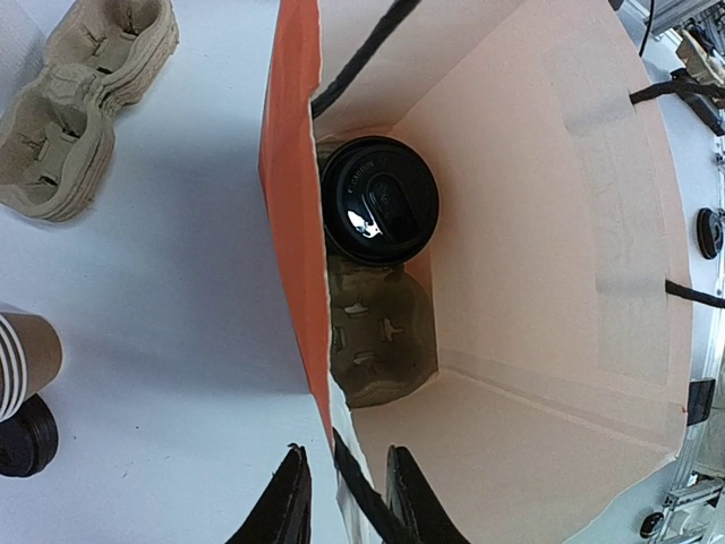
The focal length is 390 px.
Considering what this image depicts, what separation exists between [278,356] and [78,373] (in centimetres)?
19.5

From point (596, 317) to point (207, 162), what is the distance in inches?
12.58

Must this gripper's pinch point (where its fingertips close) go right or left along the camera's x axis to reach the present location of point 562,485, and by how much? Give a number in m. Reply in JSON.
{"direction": "right", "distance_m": 0.090}

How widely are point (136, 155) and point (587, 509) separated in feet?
1.316

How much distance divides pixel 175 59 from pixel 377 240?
0.280 metres

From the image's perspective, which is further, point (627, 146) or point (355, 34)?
point (355, 34)

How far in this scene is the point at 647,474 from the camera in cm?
10.5

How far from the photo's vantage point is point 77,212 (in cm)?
25.5

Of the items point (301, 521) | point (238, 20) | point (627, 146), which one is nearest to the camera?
point (301, 521)

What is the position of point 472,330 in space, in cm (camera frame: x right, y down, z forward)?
(8.6, 4.6, 26.2)

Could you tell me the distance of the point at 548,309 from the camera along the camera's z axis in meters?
0.189

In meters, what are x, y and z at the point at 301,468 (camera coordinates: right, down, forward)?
(-0.012, 0.048, 0.082)

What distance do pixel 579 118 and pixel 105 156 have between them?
324 millimetres

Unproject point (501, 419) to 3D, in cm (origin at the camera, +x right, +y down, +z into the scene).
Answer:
(8.9, 9.2, 20.6)

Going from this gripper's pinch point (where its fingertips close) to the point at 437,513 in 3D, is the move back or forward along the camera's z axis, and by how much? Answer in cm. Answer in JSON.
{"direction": "back", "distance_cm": 3.1}

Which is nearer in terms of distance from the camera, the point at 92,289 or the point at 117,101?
the point at 117,101

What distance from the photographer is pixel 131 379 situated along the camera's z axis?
300mm

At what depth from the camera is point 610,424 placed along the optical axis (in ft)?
0.474

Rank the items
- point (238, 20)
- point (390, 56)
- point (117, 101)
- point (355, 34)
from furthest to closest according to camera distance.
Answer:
point (238, 20)
point (117, 101)
point (390, 56)
point (355, 34)

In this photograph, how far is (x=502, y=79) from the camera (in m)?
0.184

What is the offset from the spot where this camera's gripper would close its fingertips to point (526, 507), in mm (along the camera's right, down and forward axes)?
(72, 46, 32)

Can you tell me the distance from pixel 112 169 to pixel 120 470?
0.944ft

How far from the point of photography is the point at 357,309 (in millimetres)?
337

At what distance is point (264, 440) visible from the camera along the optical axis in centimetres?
32.3

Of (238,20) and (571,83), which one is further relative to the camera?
(238,20)

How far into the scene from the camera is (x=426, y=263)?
305 millimetres

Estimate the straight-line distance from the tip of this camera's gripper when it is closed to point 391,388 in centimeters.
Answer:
21.5
